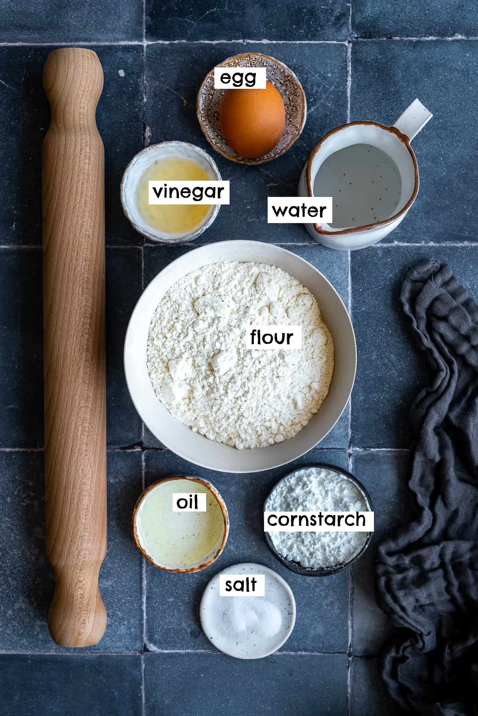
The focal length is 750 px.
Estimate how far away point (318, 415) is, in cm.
48.5
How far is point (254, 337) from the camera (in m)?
0.466
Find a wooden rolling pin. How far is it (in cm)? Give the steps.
Location: (73, 343)
Edges: (73, 47), (77, 644)
Span in pixels = √((77 - 73)² + (644 - 47)²) = 597 px
Actual span ≈ 39.8 cm
Depth = focal length × actual span / span in pixels = 750 × 39.8 / 597 = 50.0 cm
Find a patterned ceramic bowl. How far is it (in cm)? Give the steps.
Location: (278, 82)
Edges: (198, 118), (304, 94)
Span in pixels = √((304 - 198)² + (118 - 94)²) = 109 px
Actual span ≈ 7.6 cm
Depth = focal length × actual span / span in pixels = 750 × 7.6 / 109 = 52.3 cm
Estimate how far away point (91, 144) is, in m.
0.497
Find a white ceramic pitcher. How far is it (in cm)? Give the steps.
Location: (365, 178)
Edges: (324, 246), (415, 100)
Span in pixels = √((415 - 324)² + (246 - 100)²) = 172 px
Actual span ≈ 11.7 cm
Depth = focal length × actual span / span in pixels = 750 × 11.7 / 172 = 51.0 cm
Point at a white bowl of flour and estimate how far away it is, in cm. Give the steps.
Location: (227, 378)
Edges: (184, 255), (292, 460)
Span in pixels = √((292 - 184)² + (460 - 255)²) = 232 px
Actual span ≈ 14.8 cm
Depth = focal length × actual span / span in pixels = 750 × 14.8 / 232 = 47.8 cm
